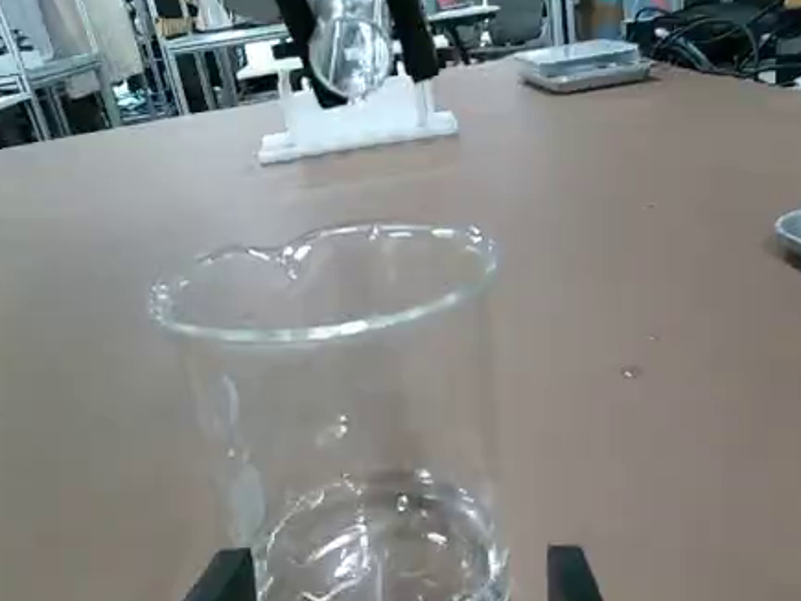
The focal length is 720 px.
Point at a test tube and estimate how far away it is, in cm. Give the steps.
Position in the image: (352, 52)
Endpoints: (317, 2), (385, 2)
Size in pixels = 385 - 317 = 68 px
Physical size ~ 2.5 cm
Distance = focal length * physical size / size in pixels = 720 * 2.5 / 68 = 26.5 cm
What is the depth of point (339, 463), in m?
0.165
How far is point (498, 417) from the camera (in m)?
0.274
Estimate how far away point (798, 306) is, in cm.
32.1
